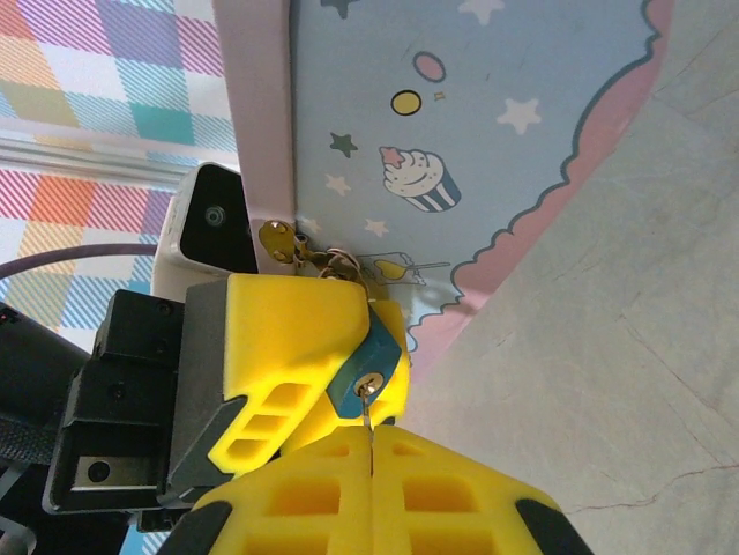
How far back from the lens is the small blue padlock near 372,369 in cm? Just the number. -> 11.3
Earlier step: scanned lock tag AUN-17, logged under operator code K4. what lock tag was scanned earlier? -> The lock tag scanned was AUN-17.
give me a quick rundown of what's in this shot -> Two yellow-fingered grippers are working at a blue padlock, one holding its body and the other at its keyhole. Behind them is a pale blue panel with cartoon drawings and a pink scalloped border, next to a lilac-pink edge with a brass-coloured fitting. There's multicoloured checked fabric on the left and a pale grey cracked-looking surface on the right.
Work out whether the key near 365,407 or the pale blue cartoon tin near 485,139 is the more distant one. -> key
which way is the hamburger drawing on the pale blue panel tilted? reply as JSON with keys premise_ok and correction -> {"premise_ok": false, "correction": "The food drawing is a cupcake with a striped wrapper, not a hamburger."}
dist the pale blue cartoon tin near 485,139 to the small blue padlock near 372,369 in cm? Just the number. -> 6.0
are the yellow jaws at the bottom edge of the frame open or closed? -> They're closed, with the tips pressed together.
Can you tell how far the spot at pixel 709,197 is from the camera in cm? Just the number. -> 13.2
